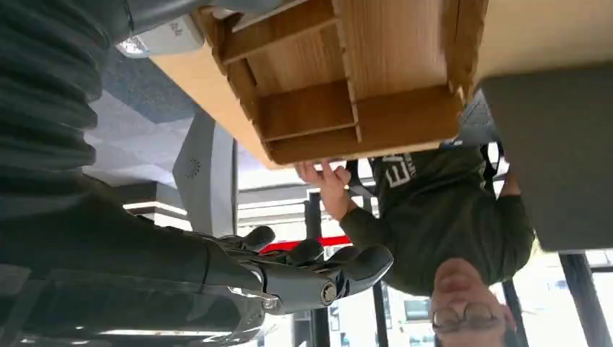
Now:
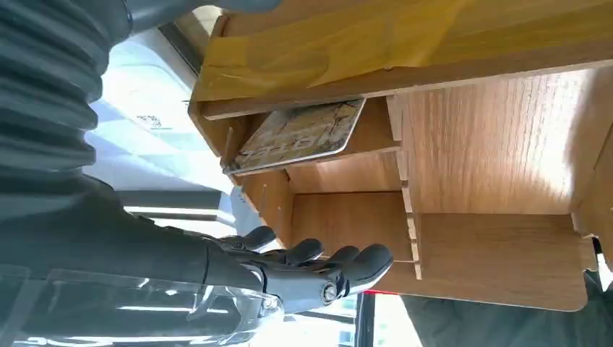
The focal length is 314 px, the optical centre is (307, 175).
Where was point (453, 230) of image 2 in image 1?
[378, 106]
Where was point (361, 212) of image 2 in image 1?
[313, 100]
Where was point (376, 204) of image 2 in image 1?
[324, 92]
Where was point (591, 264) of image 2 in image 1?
[460, 110]
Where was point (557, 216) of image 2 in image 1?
[441, 86]
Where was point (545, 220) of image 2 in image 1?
[434, 90]
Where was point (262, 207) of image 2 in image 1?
[241, 95]
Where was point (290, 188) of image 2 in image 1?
[257, 92]
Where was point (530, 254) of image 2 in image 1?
[426, 111]
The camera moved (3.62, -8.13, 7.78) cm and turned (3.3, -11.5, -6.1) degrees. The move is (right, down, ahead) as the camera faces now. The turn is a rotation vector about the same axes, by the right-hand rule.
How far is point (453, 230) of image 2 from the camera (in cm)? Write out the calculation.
Same point in image 1: (378, 106)
Lens distortion: small
Without the rotation = (378, 106) rotated by (-3.3, 11.5, 6.1) degrees = (454, 132)
Disparity in y = 132 - 230 = -98 px
Pixels from centre = 132 - 175 = -43 px
Depth = (focal length * move down - pixels from centre * move ahead) / disparity = (314 * (-8.13) - (-43) * 7.78) / (-98) = (-2552.82 - (-334.54)) / (-98) = -2218.28 / (-98) = 22.6 cm
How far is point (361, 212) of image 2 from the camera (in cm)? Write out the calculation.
Same point in image 1: (313, 100)
Lens distortion: small
Without the rotation = (313, 100) rotated by (-3.3, 11.5, 6.1) degrees = (384, 122)
Disparity in y = 122 - 212 = -90 px
Pixels from centre = 122 - 175 = -53 px
Depth = (focal length * move down - pixels from centre * move ahead) / disparity = (314 * (-8.13) - (-53) * 7.78) / (-90) = (-2552.82 - (-412.34)) / (-90) = -2140.48 / (-90) = 23.8 cm
